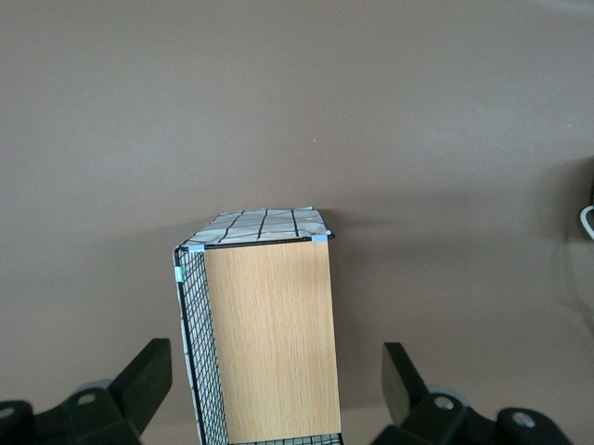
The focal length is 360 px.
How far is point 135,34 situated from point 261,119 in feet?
0.71

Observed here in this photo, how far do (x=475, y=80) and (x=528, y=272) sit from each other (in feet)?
1.06

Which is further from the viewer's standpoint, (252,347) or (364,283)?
(364,283)

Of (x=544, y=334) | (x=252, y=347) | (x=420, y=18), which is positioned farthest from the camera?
(x=544, y=334)

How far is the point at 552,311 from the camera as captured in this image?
0.60 meters

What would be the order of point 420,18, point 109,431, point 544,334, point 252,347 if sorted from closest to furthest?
point 109,431 < point 252,347 < point 420,18 < point 544,334

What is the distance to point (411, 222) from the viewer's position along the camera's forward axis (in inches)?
22.61

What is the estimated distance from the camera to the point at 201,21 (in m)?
0.52

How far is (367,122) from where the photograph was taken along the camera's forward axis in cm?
55.0

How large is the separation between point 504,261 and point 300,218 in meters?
0.35

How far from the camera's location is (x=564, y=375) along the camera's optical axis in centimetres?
62.4

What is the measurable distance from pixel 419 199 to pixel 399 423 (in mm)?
509

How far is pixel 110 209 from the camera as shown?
21.99 inches

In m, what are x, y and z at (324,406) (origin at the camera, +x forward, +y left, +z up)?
(0.434, -0.030, -0.217)

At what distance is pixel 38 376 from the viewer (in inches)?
23.35

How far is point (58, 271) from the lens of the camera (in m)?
0.57

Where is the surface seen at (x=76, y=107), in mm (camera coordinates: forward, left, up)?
(537, 335, 181)

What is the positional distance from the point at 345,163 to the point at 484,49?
0.880ft

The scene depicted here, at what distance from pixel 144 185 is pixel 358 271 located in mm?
363

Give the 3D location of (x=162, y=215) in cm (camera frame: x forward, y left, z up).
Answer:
(56.2, 21.4, 1.9)

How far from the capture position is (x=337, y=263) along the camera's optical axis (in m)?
0.58

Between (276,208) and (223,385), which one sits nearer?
(223,385)
